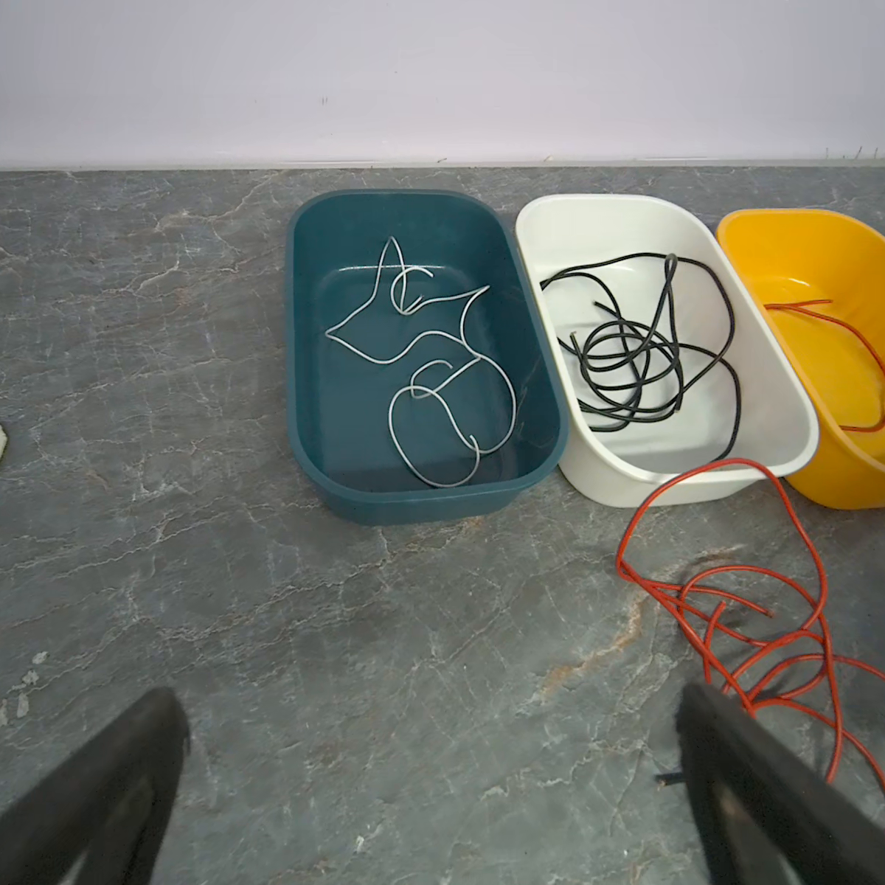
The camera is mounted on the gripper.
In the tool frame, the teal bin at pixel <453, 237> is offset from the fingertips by 0.032 m to the right, 0.040 m up and 0.374 m forward.
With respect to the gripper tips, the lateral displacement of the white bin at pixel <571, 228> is 0.133 m to the right.
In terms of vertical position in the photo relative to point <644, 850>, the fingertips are further up.
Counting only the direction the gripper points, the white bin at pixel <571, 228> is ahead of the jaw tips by 0.389 m.
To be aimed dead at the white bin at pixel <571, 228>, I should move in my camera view up.
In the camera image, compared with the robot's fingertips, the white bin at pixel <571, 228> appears higher.
